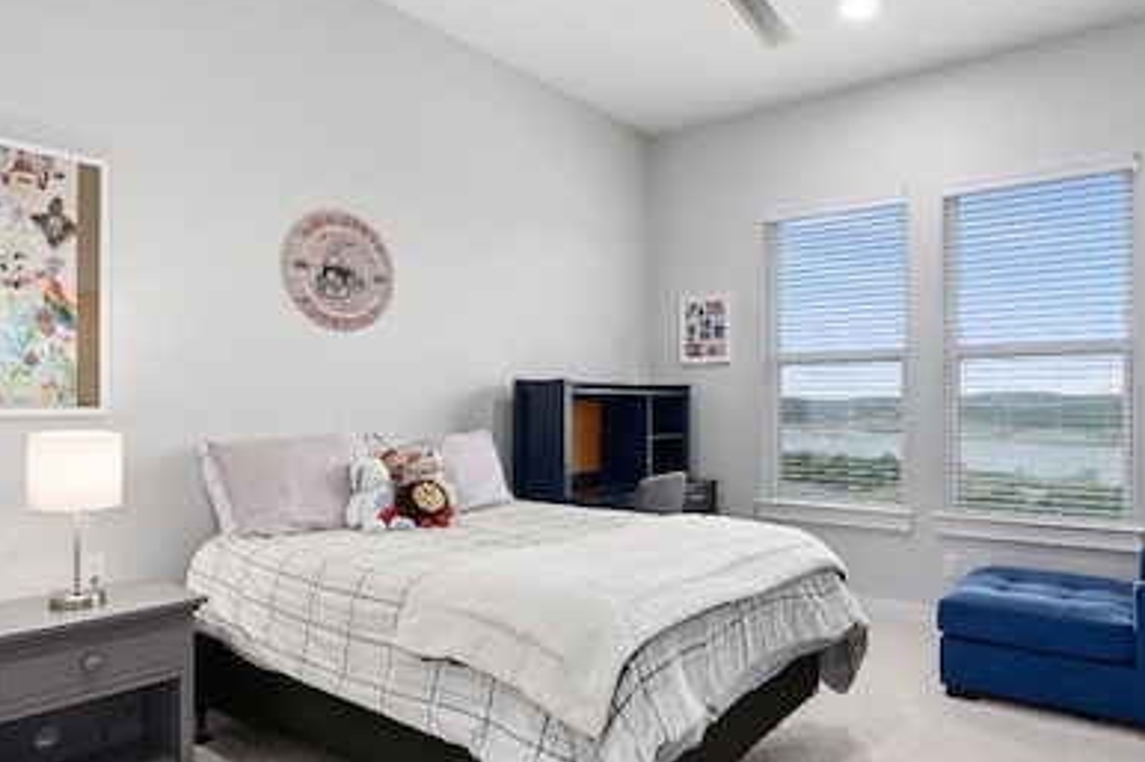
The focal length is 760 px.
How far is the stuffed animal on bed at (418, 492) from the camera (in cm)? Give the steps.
Endpoints: (418, 446), (418, 527)
True size ≈ 33.2 cm
Apparent size = 527 - 446 = 81 px
Distance from the camera = focal length * true size / apparent size = 760 * 33.2 / 81 = 311.5 cm
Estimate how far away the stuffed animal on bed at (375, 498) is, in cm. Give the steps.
Endpoints: (374, 455), (374, 533)
True size ≈ 31.0 cm
Apparent size = 533 - 455 = 78 px
Distance from the camera = focal length * true size / apparent size = 760 * 31.0 / 78 = 302.1 cm
